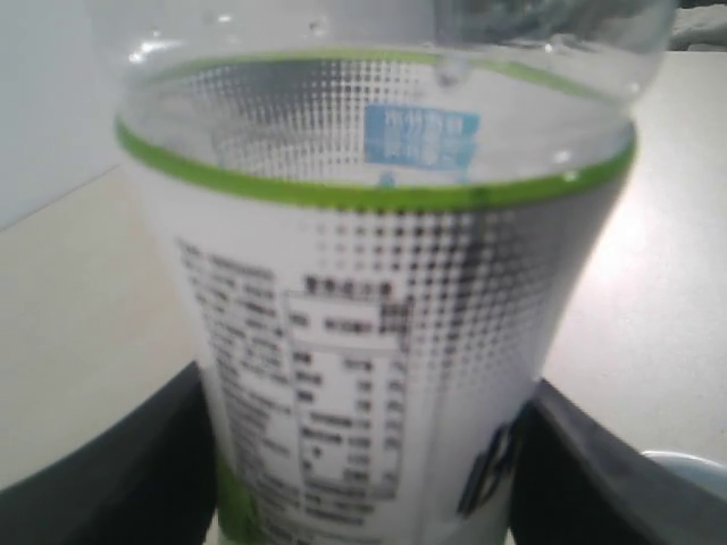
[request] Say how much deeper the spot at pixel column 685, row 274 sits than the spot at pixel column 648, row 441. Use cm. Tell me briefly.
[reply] That's about 7.2 centimetres.
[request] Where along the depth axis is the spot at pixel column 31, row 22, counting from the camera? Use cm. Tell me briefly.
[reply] About 33.6 centimetres from the camera.
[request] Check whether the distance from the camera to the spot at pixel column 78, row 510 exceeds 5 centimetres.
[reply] Yes
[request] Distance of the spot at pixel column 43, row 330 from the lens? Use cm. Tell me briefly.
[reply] 25.4 centimetres from the camera.
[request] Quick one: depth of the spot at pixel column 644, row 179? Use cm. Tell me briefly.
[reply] Looks like 33.3 centimetres.
